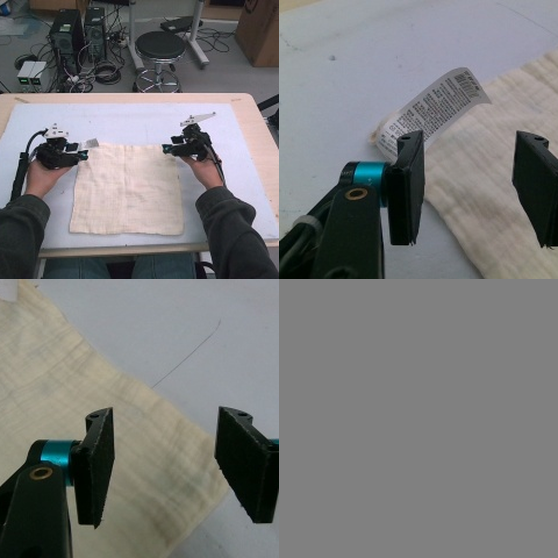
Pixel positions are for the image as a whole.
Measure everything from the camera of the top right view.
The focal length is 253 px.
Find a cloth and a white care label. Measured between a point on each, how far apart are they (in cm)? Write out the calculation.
Cloth: at (549, 116), depth ≈ 19.3 cm
White care label: at (436, 107), depth ≈ 15.8 cm
Difference in the image plane ≈ 8.5 cm
Depth difference = 19.3 - 15.8 = 3.5 cm
Total distance = sqrt(difference in the image plane^2 + depth difference^2) = sqrt(8.5^2 + 3.5^2) = 9.2 cm
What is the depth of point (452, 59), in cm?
22.5
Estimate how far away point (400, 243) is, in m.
0.08
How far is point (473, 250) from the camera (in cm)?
13.6
